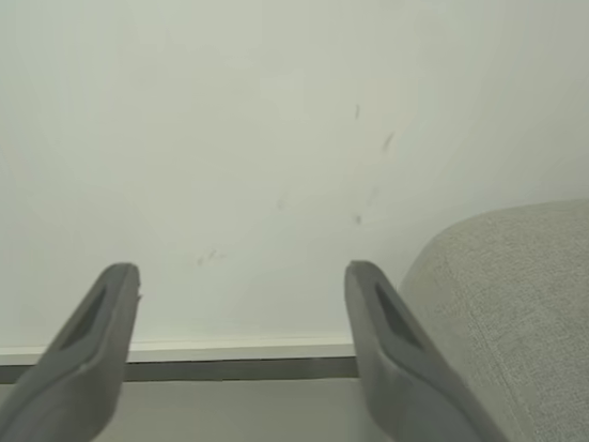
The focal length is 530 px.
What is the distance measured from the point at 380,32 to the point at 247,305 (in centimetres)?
36.7

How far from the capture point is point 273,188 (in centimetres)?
59.3

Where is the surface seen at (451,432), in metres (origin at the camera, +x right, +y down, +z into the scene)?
(0.021, 0.029, 0.072)

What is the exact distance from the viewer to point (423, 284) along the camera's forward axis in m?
0.434

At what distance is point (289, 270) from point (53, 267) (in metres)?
0.304

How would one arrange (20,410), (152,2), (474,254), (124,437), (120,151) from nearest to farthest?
1. (20,410)
2. (474,254)
3. (152,2)
4. (120,151)
5. (124,437)

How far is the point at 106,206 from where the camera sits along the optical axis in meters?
0.604

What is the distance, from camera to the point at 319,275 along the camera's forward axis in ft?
2.135

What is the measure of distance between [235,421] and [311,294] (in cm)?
19.6

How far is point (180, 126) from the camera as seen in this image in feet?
1.829

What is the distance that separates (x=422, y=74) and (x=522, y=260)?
231 mm

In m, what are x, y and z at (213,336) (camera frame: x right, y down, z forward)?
(-0.113, 0.159, 0.702)

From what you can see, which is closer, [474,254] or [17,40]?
[474,254]

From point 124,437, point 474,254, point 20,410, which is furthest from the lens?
point 124,437

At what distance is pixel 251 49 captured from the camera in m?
0.518

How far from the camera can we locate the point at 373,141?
0.565 m

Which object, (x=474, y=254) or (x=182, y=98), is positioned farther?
(x=182, y=98)

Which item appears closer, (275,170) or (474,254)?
(474,254)

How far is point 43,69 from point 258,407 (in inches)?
19.39

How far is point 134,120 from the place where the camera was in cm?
55.4

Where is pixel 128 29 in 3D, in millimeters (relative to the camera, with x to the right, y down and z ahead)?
(-167, -191, 507)

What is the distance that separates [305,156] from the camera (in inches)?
22.59

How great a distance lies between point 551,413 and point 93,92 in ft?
1.625
